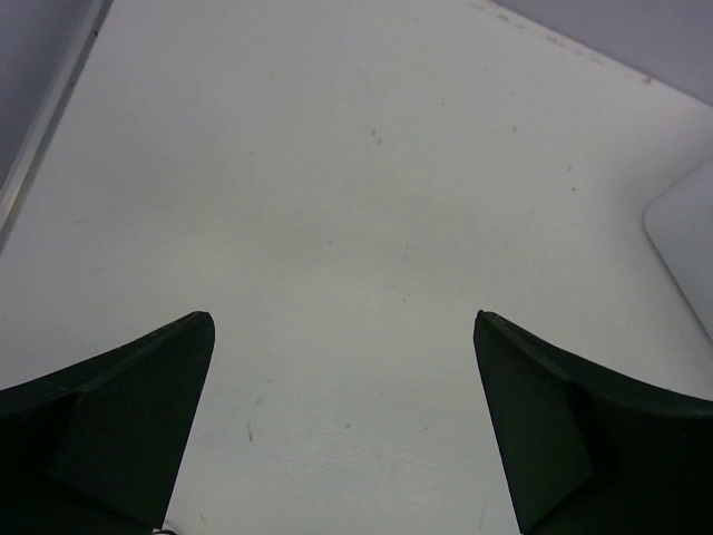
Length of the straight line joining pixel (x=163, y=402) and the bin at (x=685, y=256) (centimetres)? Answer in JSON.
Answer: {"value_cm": 61}
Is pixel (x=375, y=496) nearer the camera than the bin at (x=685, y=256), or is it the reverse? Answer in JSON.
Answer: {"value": "pixel (x=375, y=496)"}
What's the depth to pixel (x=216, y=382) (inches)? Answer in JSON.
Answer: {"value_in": 16}
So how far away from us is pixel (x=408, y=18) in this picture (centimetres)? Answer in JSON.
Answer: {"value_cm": 52}
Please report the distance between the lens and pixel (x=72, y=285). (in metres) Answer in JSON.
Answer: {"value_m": 0.40}
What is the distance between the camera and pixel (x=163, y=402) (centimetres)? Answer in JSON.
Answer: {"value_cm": 11}
